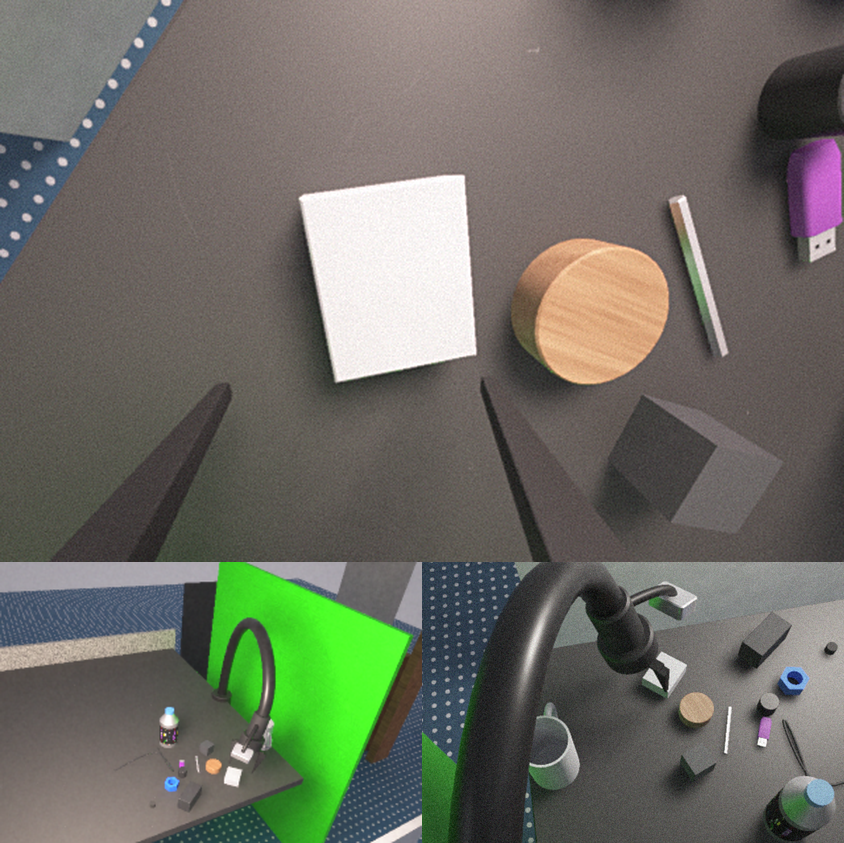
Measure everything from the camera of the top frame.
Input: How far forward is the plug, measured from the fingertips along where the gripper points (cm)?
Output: 5.4
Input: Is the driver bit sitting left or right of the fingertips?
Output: right
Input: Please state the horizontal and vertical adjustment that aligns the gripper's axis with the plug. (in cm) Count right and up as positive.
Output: 17.5, 4.3
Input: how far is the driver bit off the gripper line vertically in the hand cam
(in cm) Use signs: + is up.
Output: 1.4
